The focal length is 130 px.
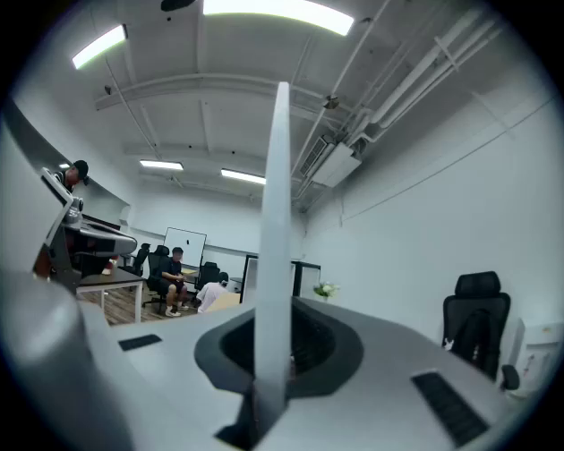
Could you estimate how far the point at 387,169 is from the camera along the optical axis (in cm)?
157.8

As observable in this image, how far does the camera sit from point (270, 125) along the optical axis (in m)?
2.08

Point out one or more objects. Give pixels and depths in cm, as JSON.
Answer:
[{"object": "shelf", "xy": [277, 222], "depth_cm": 7.8}]

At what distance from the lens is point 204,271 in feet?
10.34

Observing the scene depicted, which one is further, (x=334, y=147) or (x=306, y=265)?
(x=334, y=147)

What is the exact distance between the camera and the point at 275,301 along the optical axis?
64 millimetres

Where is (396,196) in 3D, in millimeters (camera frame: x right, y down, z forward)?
(1466, -384, 1408)

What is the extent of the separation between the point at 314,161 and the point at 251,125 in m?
1.32

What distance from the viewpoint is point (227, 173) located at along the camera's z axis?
8.348ft

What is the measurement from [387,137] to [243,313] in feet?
8.69

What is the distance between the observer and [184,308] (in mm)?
2123

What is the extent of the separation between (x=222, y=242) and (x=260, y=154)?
2.51 metres

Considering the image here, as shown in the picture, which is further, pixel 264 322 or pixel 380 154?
pixel 380 154

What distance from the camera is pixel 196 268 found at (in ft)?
10.46

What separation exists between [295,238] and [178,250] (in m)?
3.07

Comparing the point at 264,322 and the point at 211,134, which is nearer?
the point at 264,322

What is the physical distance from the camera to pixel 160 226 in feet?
10.51

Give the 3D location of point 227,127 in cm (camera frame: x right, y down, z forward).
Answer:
(-102.3, -184.9, 213.8)
